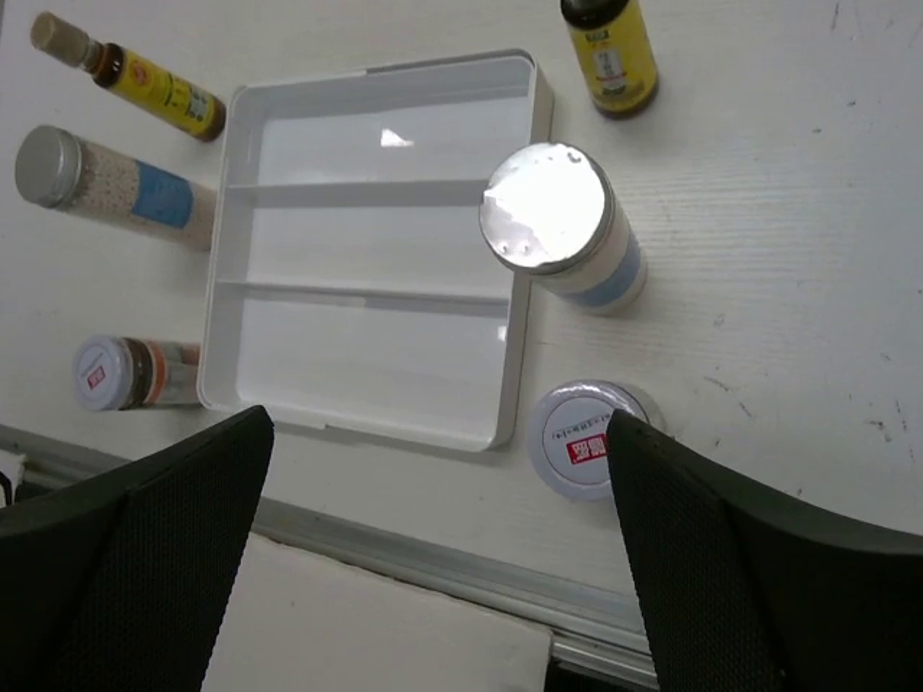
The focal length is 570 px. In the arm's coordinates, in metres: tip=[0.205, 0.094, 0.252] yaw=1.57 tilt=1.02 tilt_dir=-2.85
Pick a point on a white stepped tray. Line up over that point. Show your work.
White stepped tray: pixel (367, 313)
Spot straight below the gripper: (574, 408)
Gap right in the image ≈ -0.188 m
Gap up in the image ≈ 0.070 m
Image right, in the arm's axes = (cos(yaw), sin(yaw)) = (cos(1.57), sin(1.57)) = (0.001, 1.000)
Image up, in the arm's axes = (-sin(yaw), cos(yaw)) = (-1.000, 0.001)
Move = gap right × image right + gap up × image up = -0.188 × (0.001, 1.000) + 0.070 × (-1.000, 0.001) = (-0.070, -0.188) m
New position = tip + move = (0.205, 0.094) + (-0.070, -0.188) = (0.135, -0.094) m
Distance to move = √((-0.070)² + (-0.188)²) = 0.201 m
Lined up already (within 0.02 m)? 0.201 ≥ 0.02, so no
